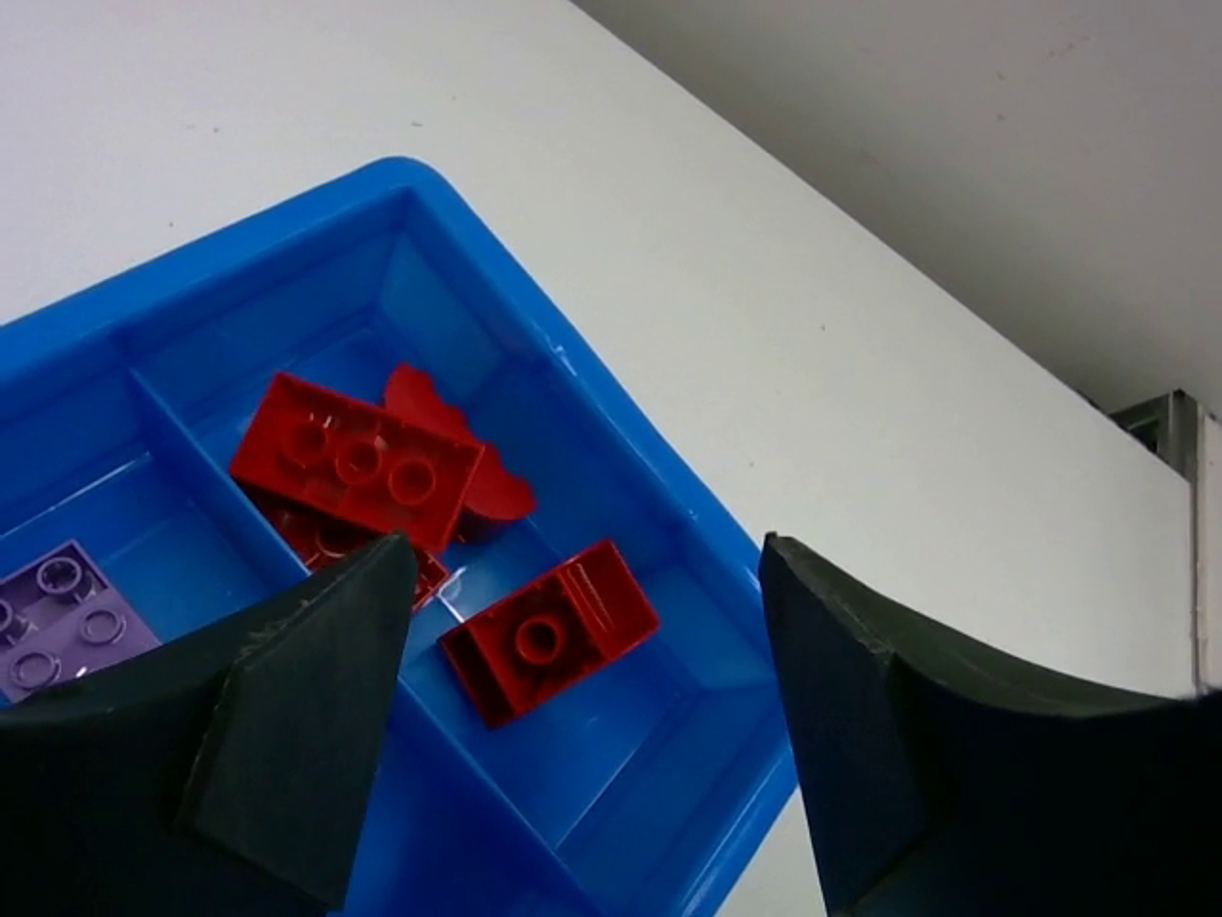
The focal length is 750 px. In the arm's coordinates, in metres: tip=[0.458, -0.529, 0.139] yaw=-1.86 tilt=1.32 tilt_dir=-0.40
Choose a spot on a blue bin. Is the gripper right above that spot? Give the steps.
Blue bin: at (659, 469)
Where the gripper would land: (482, 629)
Error right in the image ≈ 0.036 m
Error up in the image ≈ 0.039 m
Image right, in the arm's axes = (cos(yaw), sin(yaw)) = (cos(-1.86), sin(-1.86)) = (-0.285, -0.958)
Image up, in the arm's axes = (-sin(yaw), cos(yaw)) = (0.958, -0.285)
Move = error right × image right + error up × image up = 0.036 × (-0.285, -0.958) + 0.039 × (0.958, -0.285) = (0.027, -0.046) m
Target = tip + move = (0.458, -0.529) + (0.027, -0.046) = (0.485, -0.575) m
Distance to move = √(0.027² + (-0.046)²) = 0.053 m
Lined up (within 0.02 m)? 0.053 ≥ 0.02, so no
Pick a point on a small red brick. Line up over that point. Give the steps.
Small red brick: at (554, 631)
Where the gripper would land: (482, 629)
Error right in the image ≈ 0.020 m
Error up in the image ≈ 0.001 m
Image right, in the arm's axes = (cos(yaw), sin(yaw)) = (cos(-1.86), sin(-1.86)) = (-0.285, -0.958)
Image up, in the arm's axes = (-sin(yaw), cos(yaw)) = (0.958, -0.285)
Move = error right × image right + error up × image up = 0.020 × (-0.285, -0.958) + 0.001 × (0.958, -0.285) = (-0.005, -0.019) m
Target = tip + move = (0.458, -0.529) + (-0.005, -0.019) = (0.453, -0.548) m
Distance to move = √((-0.005)² + (-0.019)²) = 0.01965 m
Already lined up (within 0.02 m)? 0.01965 < 0.02, so yes
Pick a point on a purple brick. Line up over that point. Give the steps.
Purple brick: at (58, 610)
Where the gripper would land: (482, 629)
Error right in the image ≈ -0.106 m
Error up in the image ≈ -0.001 m
Image right, in the arm's axes = (cos(yaw), sin(yaw)) = (cos(-1.86), sin(-1.86)) = (-0.285, -0.958)
Image up, in the arm's axes = (-sin(yaw), cos(yaw)) = (0.958, -0.285)
Move = error right × image right + error up × image up = -0.106 × (-0.285, -0.958) + (-0.001) × (0.958, -0.285) = (0.029, 0.102) m
Target = tip + move = (0.458, -0.529) + (0.029, 0.102) = (0.487, -0.427) m
Distance to move = √(0.029² + 0.102²) = 0.106 m
Already lined up (within 0.02 m)? 0.106 ≥ 0.02, so no
